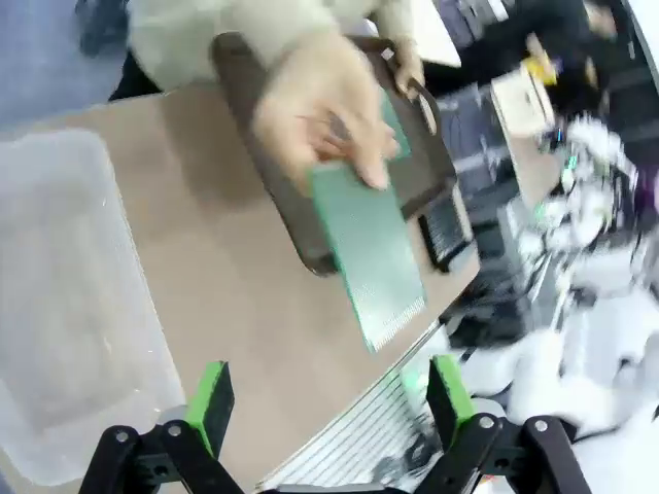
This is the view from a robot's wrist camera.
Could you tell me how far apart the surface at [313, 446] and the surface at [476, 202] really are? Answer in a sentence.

From the surface at [313, 446] to the surface at [476, 202] it is 201.9 cm.

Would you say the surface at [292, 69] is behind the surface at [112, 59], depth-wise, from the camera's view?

no

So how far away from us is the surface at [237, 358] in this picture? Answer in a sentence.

The camera is separated from the surface at [237, 358] by 50.3 cm.

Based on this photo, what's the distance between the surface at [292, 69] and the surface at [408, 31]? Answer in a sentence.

The straight-line distance between the surface at [292, 69] and the surface at [408, 31] is 46.4 cm.

